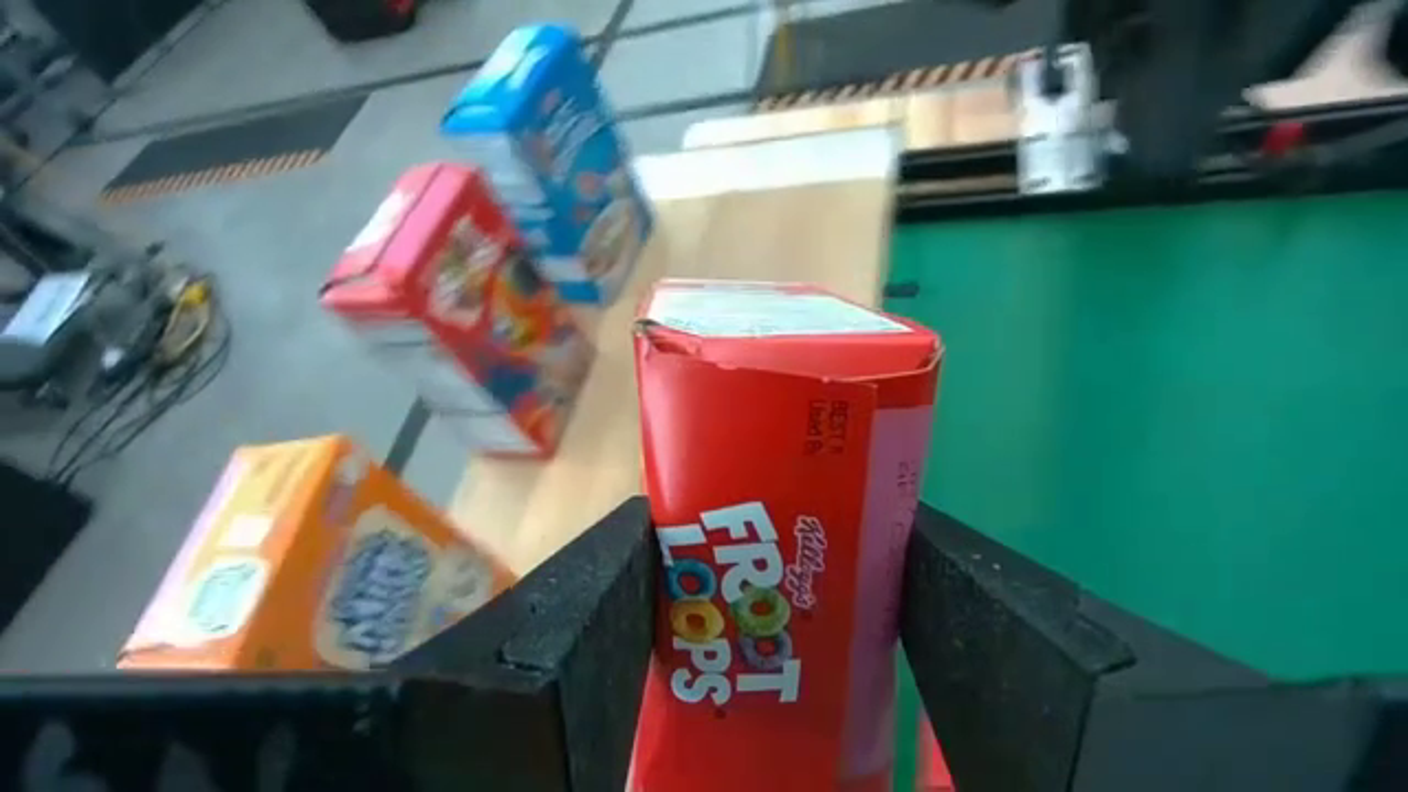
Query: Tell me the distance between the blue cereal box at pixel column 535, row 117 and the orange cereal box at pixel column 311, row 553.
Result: Just about 216 millimetres.
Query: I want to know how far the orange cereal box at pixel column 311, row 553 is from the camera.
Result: Its depth is about 206 millimetres.
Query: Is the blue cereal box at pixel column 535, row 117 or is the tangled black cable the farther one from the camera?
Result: The more distant is the tangled black cable.
